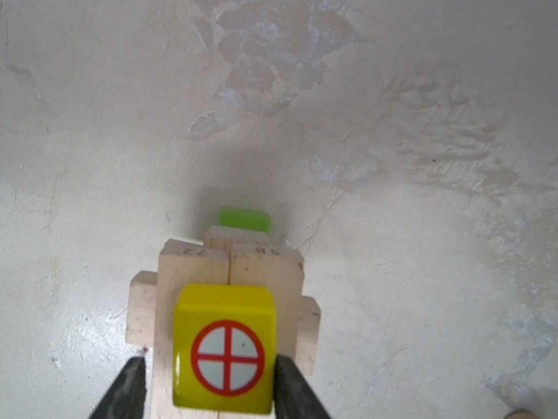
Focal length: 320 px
What is the depth value of the wood block tower at pixel <263, 272>, in mm? Answer in JSON.
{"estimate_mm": 109}

The surface at <551, 136> closer than the red-marked yellow cube at pixel <223, 346>? Answer in JSON.
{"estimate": false}

Which is nearest the camera out of the surface at <169, 336> and the surface at <529, 26>? Answer in JSON.
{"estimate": "surface at <169, 336>"}

Judging from the image, how far is the surface at <345, 50> from the red-marked yellow cube at pixel <223, 346>, in mm? Answer in JSON.
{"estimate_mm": 181}

Which of the surface at <270, 328> and the surface at <108, 263> is at the front, depth-wise? Answer in JSON.
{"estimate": "surface at <270, 328>"}

I'd like the distance from the camera to the surface at <77, 225>. In mm, please. Answer in JSON.
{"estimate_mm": 195}

So how far is the surface at <551, 136> from the wood block tower at pixel <263, 272>, in mm? Answer in JSON.
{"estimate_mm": 210}

